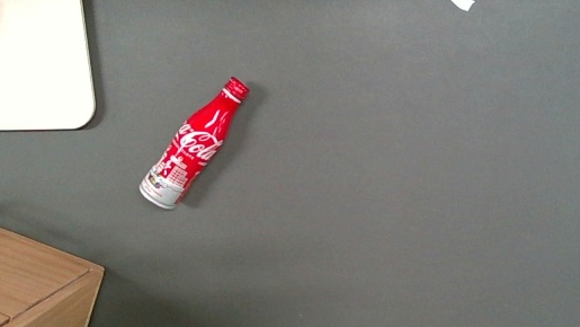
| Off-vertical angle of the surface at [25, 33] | 89 deg |
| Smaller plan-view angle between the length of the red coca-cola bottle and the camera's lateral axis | 52 deg |
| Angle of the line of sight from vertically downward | 8 deg |
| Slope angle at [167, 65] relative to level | 0 deg |
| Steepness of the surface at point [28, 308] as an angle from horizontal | 86 deg |
